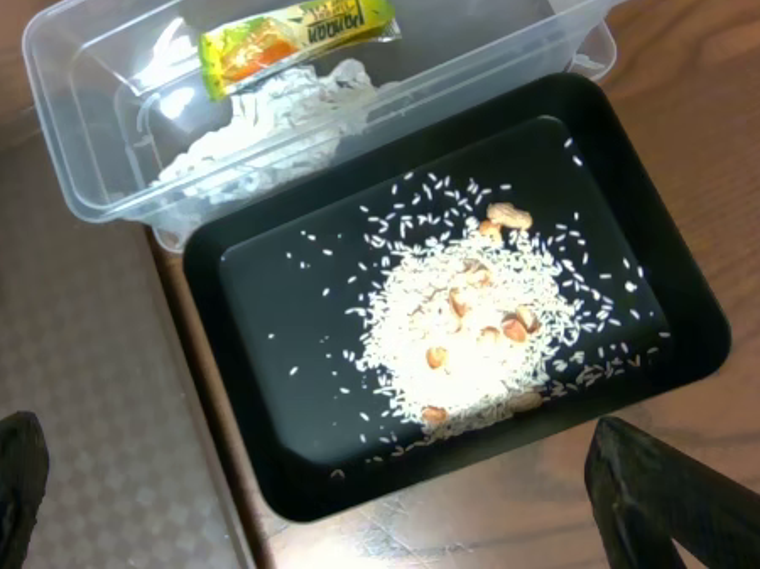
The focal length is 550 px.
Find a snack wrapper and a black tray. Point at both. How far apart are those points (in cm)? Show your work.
Snack wrapper: at (259, 44), depth ≈ 36.3 cm
Black tray: at (500, 146), depth ≈ 35.8 cm
Offset in the image plane ≈ 17.3 cm
Depth offset = 36.3 - 35.8 = 0.5 cm
Total distance = sqrt(offset in the image plane^2 + depth offset^2) = sqrt(17.3^2 + 0.5^2) = 17.3 cm
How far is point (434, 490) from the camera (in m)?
0.336
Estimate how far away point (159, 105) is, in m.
0.380
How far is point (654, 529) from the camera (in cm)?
7.7
